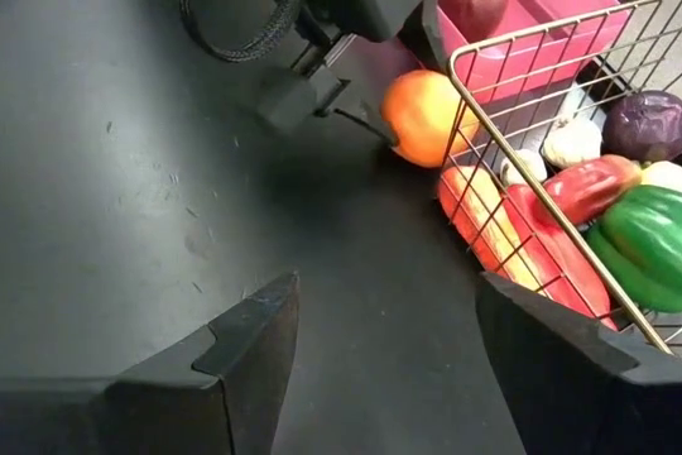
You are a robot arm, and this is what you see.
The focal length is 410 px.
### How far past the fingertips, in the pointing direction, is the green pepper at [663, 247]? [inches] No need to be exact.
Looks like 6in.

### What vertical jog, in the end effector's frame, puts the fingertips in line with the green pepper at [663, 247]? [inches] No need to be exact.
It's 2in down.

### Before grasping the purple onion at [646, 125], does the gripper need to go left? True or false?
false

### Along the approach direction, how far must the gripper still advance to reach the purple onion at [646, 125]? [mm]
Estimated 253mm.

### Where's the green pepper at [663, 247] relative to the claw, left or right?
Right, judging by the image.

